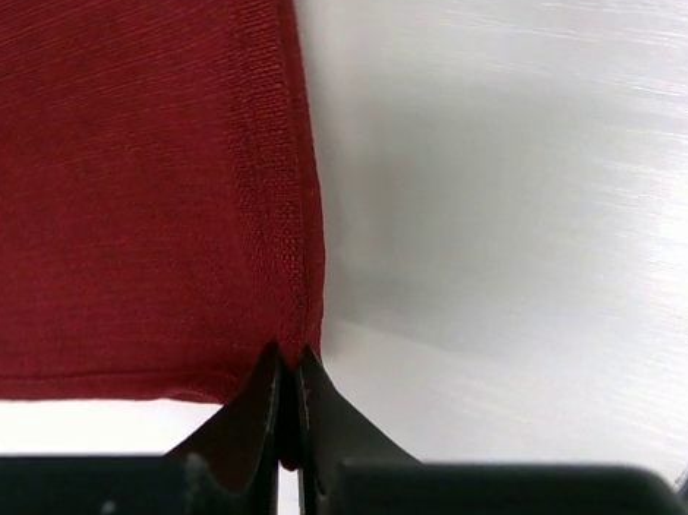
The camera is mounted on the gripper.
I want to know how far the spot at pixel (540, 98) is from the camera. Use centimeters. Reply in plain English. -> The spot at pixel (540, 98) appears at a camera distance of 12.0 cm.
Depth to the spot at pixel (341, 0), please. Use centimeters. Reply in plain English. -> In camera coordinates, the spot at pixel (341, 0) has a depth of 12.3 cm.
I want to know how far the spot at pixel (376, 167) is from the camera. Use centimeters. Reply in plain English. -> The spot at pixel (376, 167) sits 13.7 cm from the camera.
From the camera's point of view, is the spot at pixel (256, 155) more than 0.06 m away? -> yes
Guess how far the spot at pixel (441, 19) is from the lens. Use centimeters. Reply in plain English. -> Seen from the camera, the spot at pixel (441, 19) lies at a depth of 11.9 cm.
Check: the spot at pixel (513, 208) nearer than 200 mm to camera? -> yes
